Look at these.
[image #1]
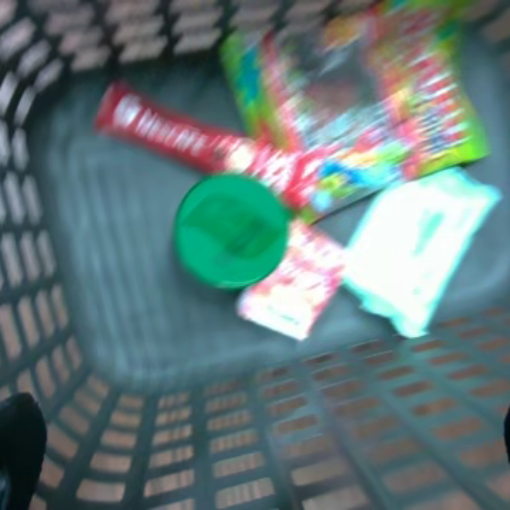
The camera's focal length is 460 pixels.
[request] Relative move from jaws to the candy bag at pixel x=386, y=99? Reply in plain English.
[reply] Your fingertips get to the candy bag at pixel x=386, y=99 if you move the hand 0.074 meters right, 0.029 meters up and 0.264 meters forward.
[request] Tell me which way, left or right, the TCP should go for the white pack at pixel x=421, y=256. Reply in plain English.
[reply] Relative to my fingers, the white pack at pixel x=421, y=256 is on my right.
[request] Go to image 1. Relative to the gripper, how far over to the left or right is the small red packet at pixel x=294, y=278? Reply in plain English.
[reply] The lateral shift required before the jaws line up with the small red packet at pixel x=294, y=278 is 0.010 meters right.
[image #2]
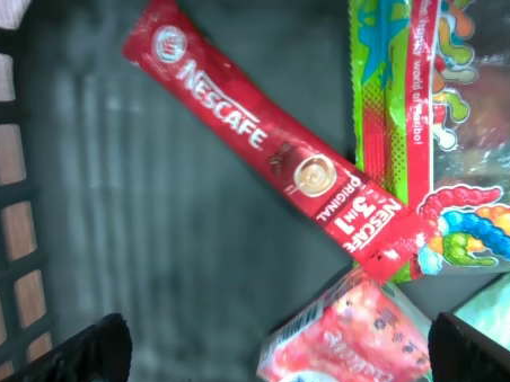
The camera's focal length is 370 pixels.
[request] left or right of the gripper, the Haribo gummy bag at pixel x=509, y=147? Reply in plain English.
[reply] To grasp the Haribo gummy bag at pixel x=509, y=147, the jaws have to slide right.
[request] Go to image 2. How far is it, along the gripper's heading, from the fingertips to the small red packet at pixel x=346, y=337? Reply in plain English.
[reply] Depth-wise, along the approach, the small red packet at pixel x=346, y=337 lies in front of the fingers by 0.047 meters.
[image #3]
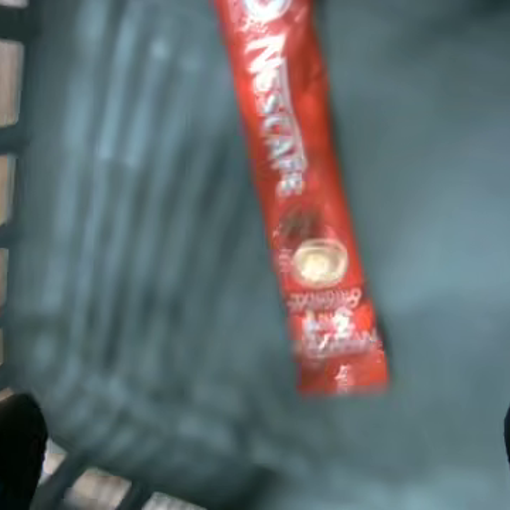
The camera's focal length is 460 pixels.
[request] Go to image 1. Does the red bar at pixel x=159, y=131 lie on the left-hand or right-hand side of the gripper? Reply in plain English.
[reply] With the gripper as reference, the red bar at pixel x=159, y=131 sits to the left.
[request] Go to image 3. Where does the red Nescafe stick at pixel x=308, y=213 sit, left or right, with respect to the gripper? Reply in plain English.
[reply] Compared with the jaws, the red Nescafe stick at pixel x=308, y=213 is off to the right.
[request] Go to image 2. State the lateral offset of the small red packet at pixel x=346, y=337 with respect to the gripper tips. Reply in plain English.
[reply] The horizontal offset in the image from the tool tip to the small red packet at pixel x=346, y=337 is 0.028 meters right.
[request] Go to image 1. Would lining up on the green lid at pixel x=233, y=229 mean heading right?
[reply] no
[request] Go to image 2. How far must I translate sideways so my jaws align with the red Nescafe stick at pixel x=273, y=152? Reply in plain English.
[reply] The lateral offset of the red Nescafe stick at pixel x=273, y=152 from the gripper fingertips is 0.004 meters left.
